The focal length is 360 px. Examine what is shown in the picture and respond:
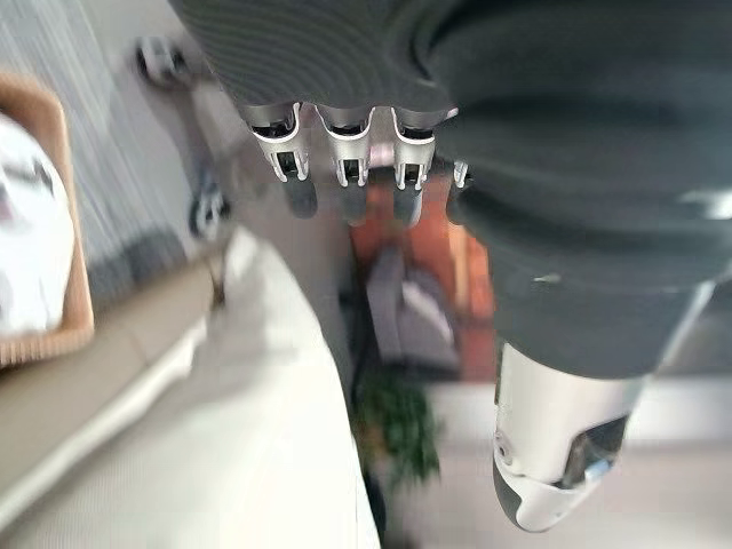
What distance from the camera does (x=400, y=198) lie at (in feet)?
0.542

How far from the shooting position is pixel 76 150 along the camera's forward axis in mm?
745

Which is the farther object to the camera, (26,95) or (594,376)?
(26,95)

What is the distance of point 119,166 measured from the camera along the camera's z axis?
0.844m

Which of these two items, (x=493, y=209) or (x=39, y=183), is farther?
(x=39, y=183)

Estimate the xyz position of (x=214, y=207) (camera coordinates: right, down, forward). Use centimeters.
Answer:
(-52.5, -28.9, 116.2)

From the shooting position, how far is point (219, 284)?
753mm

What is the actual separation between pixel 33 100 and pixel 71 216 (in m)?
0.143

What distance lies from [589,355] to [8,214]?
0.537 metres

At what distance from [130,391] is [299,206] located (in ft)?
1.535

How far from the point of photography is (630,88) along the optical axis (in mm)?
44

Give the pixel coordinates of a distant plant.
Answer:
[395,422]

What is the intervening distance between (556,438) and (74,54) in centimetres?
112.0

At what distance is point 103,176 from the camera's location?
0.800m

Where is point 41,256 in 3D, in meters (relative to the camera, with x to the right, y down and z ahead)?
(-0.410, -0.050, 0.439)

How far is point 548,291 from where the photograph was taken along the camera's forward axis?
0.217 ft

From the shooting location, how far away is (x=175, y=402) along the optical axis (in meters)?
0.483

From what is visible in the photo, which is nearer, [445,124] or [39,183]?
[445,124]
